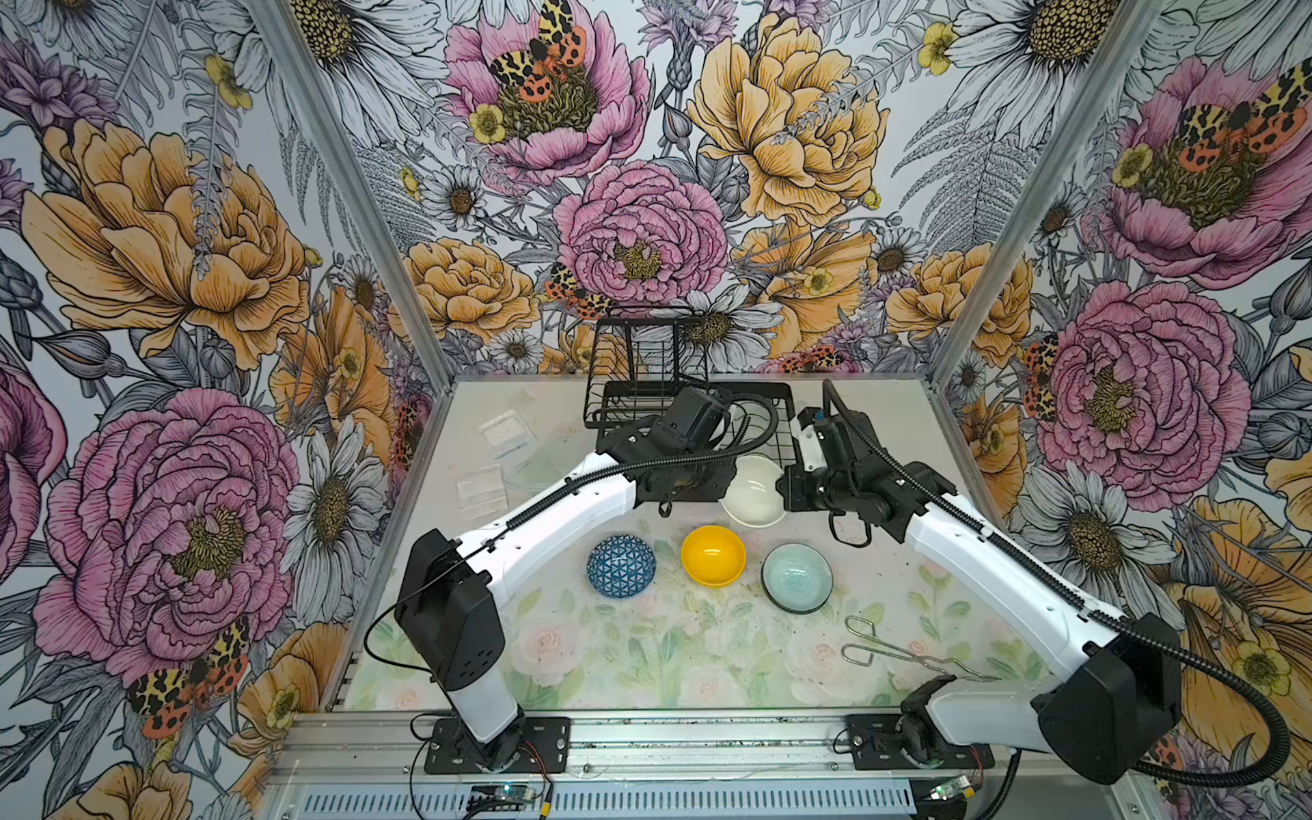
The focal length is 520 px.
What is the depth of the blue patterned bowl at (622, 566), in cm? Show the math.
Actual size ≈ 11.8 cm
Opposite edges: (591, 551), (652, 581)
Size in the image = √((652 - 591)² + (581 - 551)²) = 68 px
Distance = focal length · actual size / size in the image = 520 · 11.8 / 68 = 90.2 cm
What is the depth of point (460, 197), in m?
0.94
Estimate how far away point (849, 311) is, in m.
1.14
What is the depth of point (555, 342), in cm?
120.7
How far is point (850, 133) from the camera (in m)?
0.87
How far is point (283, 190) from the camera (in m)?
0.77
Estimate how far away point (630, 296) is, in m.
1.10
